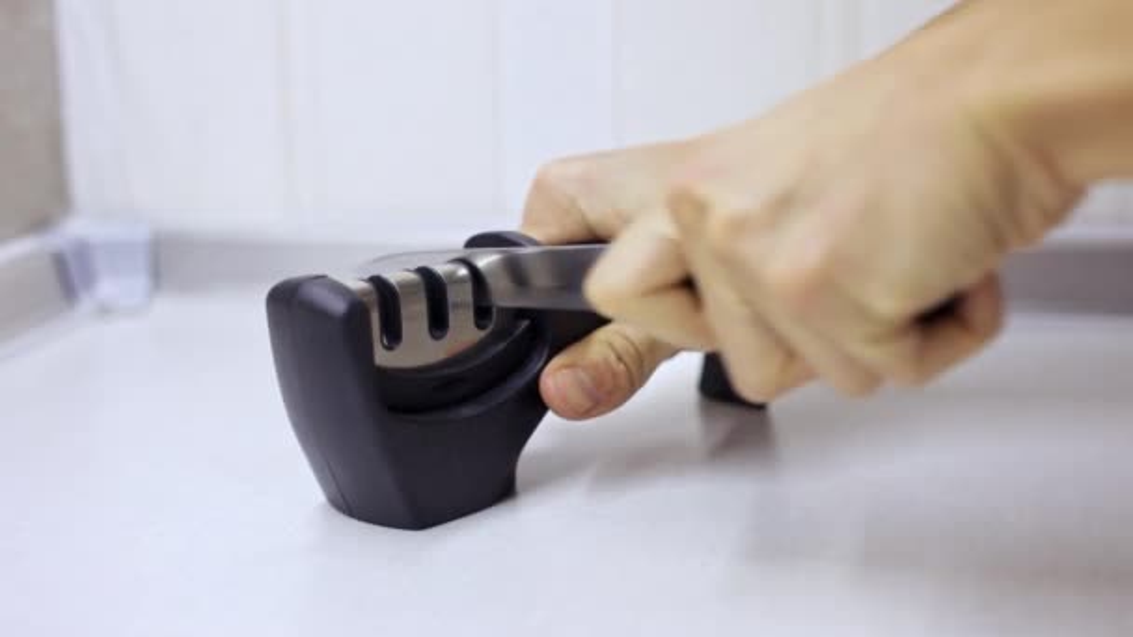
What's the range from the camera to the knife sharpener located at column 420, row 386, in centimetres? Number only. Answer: 58
